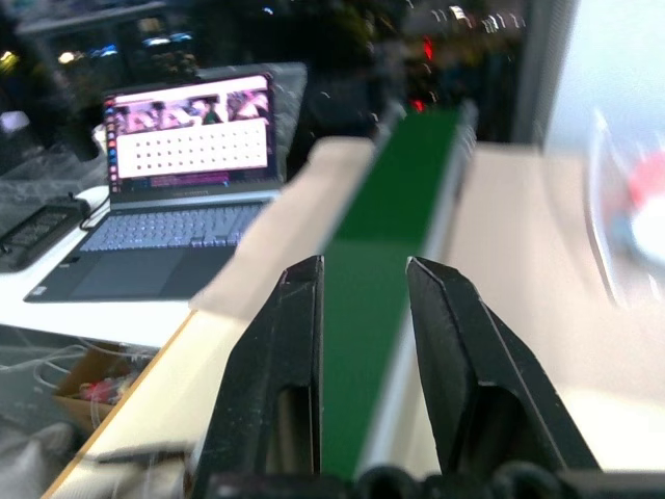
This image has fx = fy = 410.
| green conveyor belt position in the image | 400,177 |
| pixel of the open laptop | 178,167 |
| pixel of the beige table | 509,270 |
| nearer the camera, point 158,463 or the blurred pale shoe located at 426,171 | blurred pale shoe not visible |
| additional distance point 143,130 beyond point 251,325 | 0.616 meters |
